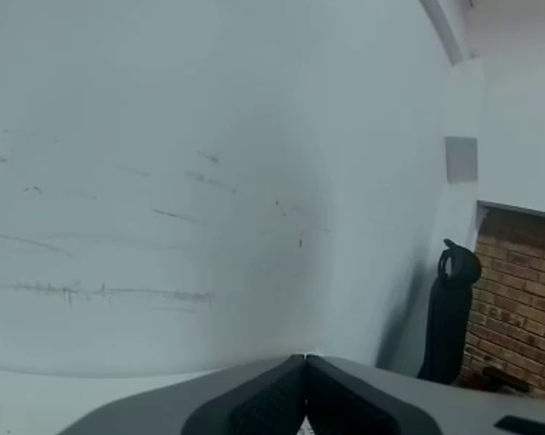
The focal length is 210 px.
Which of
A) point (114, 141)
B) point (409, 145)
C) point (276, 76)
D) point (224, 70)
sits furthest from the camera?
point (409, 145)

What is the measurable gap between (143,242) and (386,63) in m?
0.714

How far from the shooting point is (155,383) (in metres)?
0.256

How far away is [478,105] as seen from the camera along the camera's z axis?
2.239 feet

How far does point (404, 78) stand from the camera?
22.14 inches

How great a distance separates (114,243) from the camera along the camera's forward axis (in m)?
0.253

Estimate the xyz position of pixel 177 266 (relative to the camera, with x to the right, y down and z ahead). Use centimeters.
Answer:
(-14.0, 6.8, 29.9)

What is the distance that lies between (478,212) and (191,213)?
4.140ft

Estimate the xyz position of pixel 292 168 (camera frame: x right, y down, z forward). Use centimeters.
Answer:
(3.5, -8.9, 38.5)

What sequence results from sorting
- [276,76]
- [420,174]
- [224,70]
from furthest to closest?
[420,174], [276,76], [224,70]

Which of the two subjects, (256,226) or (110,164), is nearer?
(110,164)

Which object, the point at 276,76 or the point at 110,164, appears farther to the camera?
the point at 276,76

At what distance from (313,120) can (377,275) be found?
0.485 metres

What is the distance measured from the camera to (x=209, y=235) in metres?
0.321

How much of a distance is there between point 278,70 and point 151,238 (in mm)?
334

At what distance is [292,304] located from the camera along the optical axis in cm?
42.2

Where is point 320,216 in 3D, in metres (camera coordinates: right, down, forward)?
(0.099, -0.003, 0.436)

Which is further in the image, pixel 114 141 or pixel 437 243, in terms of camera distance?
pixel 437 243

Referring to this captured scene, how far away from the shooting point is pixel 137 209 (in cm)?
26.6

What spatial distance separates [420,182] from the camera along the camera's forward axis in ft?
2.276

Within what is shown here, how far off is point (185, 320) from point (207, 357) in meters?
0.087

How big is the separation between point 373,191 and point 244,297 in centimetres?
41.6

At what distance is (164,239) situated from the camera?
0.287 meters
